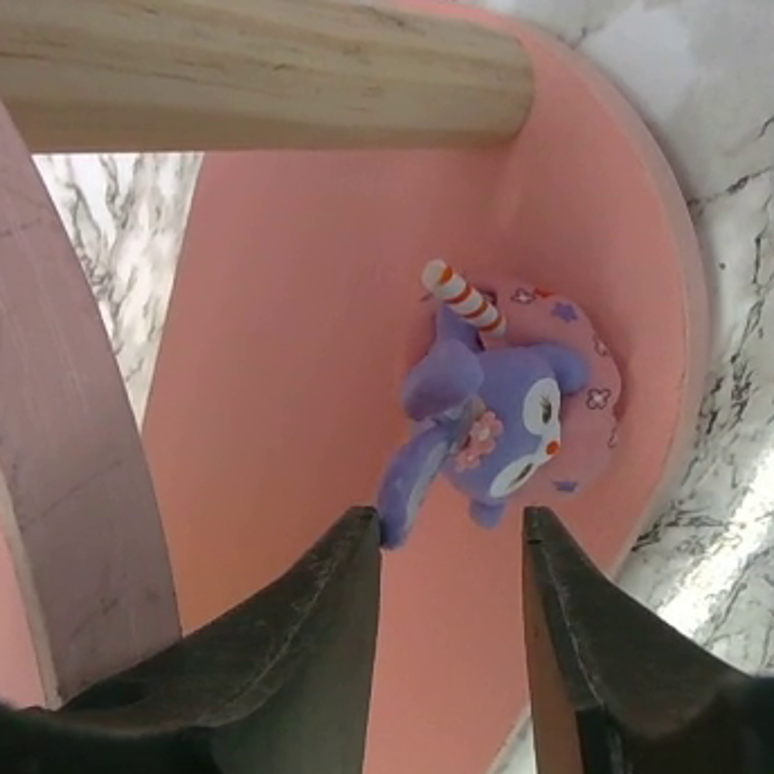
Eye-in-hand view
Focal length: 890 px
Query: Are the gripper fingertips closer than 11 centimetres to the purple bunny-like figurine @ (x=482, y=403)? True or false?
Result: True
